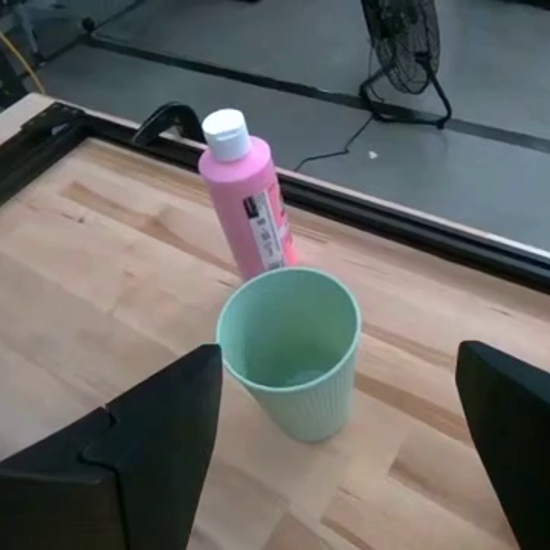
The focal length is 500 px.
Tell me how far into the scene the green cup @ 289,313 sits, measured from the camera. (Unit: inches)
12.7 inches
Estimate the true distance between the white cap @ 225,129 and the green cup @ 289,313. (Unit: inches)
4.9 inches
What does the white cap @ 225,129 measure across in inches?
1.1 inches
